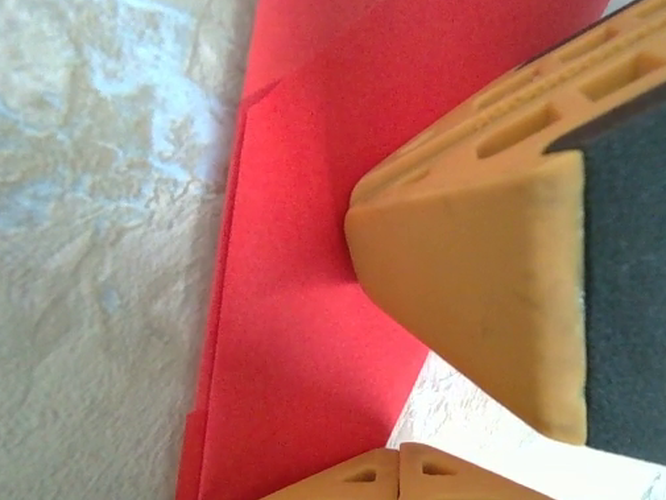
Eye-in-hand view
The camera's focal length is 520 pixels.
- Determine how far the end effector tips are from the red paper @ (363, 53). No need to be exact. Answer in a sentence.
- The fingertips are 0.07 metres from the red paper @ (363, 53).
